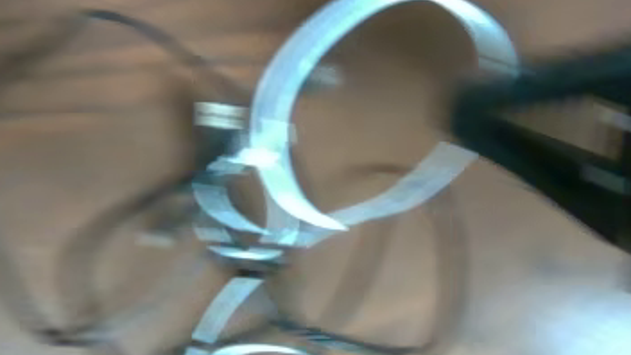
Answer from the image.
Distance of the spot at pixel (104,233) from the lens? 11.3 inches
Does the spot at pixel (267,18) or the spot at pixel (106,303) sit farther from the camera? the spot at pixel (267,18)
How far is the spot at pixel (432,223) from me, looking through this camera? 16.1 inches
Give me the range from the camera to the spot at pixel (6,126). 10.7 inches
If you stretched a string from the spot at pixel (267,18) straight to the spot at pixel (6,126), how long would it be? 6.7 inches
